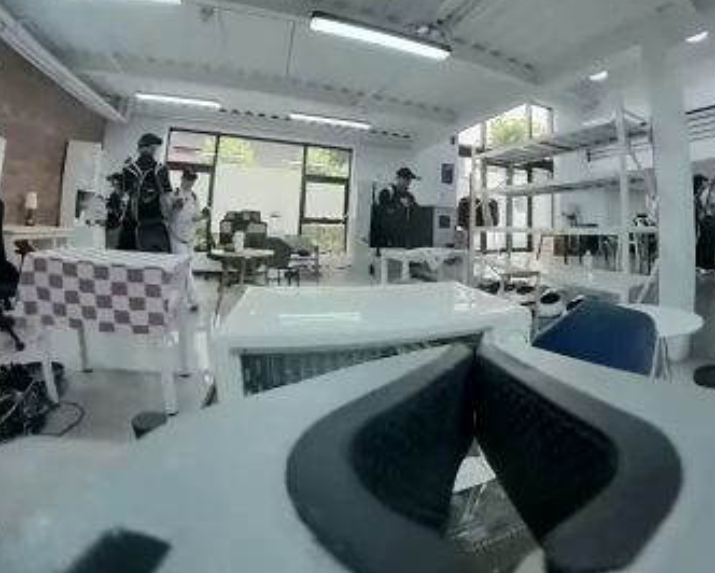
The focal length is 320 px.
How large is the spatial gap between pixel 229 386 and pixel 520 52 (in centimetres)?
367.5

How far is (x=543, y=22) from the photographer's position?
73.73 inches

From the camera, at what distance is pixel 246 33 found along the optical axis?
2.82 meters

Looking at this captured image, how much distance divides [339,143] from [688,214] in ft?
15.11

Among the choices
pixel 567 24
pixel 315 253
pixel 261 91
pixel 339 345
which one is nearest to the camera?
pixel 339 345

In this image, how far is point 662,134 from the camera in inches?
61.18

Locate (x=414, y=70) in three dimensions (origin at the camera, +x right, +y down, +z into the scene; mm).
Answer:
(539, -2523, 3249)

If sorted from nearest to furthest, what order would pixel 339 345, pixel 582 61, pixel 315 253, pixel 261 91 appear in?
pixel 339 345 → pixel 582 61 → pixel 261 91 → pixel 315 253

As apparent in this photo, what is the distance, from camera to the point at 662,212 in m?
1.72

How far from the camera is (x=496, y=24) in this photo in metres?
2.09

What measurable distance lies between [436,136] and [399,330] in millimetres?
4914

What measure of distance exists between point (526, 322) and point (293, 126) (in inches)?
196.06

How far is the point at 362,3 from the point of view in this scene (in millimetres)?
2140

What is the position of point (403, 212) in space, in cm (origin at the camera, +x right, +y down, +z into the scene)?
(46.6, -77.1, 338.9)

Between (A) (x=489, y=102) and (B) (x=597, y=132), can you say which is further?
(A) (x=489, y=102)

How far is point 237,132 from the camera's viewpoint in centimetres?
458.3

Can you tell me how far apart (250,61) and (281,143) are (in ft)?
4.50

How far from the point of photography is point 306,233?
5022mm

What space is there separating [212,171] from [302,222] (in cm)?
156.5

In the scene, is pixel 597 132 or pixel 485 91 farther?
pixel 485 91

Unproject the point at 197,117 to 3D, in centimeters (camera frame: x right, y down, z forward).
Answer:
(-260.1, -234.1, 460.3)

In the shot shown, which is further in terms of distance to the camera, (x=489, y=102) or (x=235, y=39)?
(x=489, y=102)

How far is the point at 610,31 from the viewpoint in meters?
1.70
